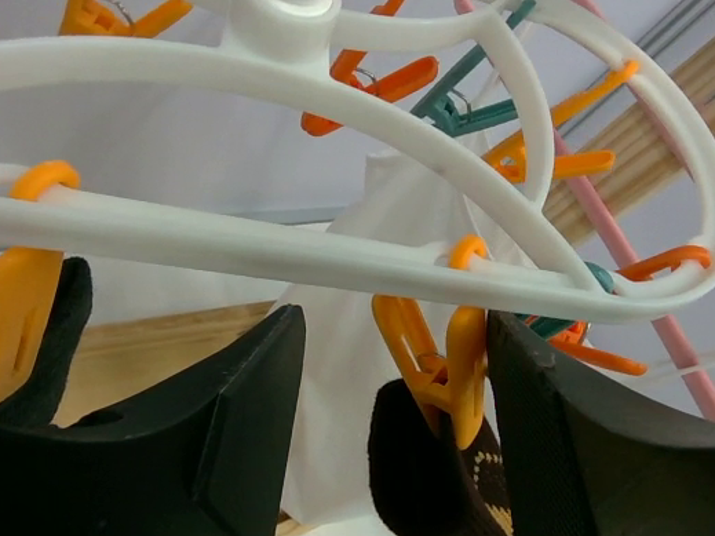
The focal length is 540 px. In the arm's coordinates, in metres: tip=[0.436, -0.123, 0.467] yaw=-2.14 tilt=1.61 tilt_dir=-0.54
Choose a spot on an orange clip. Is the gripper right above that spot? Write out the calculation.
Orange clip: pixel (445, 365)
Where the gripper would land: (389, 318)
Error right in the image ≈ 0.011 m
Error up in the image ≈ -0.015 m
Image right, in the arm's axes = (cos(yaw), sin(yaw)) = (cos(-2.14), sin(-2.14)) = (-0.539, -0.842)
Image up, in the arm's axes = (-sin(yaw), cos(yaw)) = (0.842, -0.539)
Move = error right × image right + error up × image up = 0.011 × (-0.539, -0.842) + (-0.015) × (0.842, -0.539) = (-0.019, -0.001) m
Target = tip + move = (0.436, -0.123) + (-0.019, -0.001) = (0.417, -0.124) m
Length of the move = √((-0.019)² + (-0.001)²) = 0.019 m
Lined up (within 0.02 m)? 0.019 < 0.02, so yes
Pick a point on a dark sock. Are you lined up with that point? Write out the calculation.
Dark sock: pixel (65, 323)
Where the gripper would land: (389, 318)
Error right in the image ≈ -0.076 m
Error up in the image ≈ -0.012 m
Image right, in the arm's axes = (cos(yaw), sin(yaw)) = (cos(-2.14), sin(-2.14)) = (-0.539, -0.842)
Image up, in the arm's axes = (-sin(yaw), cos(yaw)) = (0.842, -0.539)
Move = error right × image right + error up × image up = -0.076 × (-0.539, -0.842) + (-0.012) × (0.842, -0.539) = (0.031, 0.070) m
Target = tip + move = (0.436, -0.123) + (0.031, 0.070) = (0.467, -0.053) m
Length of the move = √(0.031² + 0.070²) = 0.077 m
Lined up (within 0.02 m)? 0.077 ≥ 0.02, so no
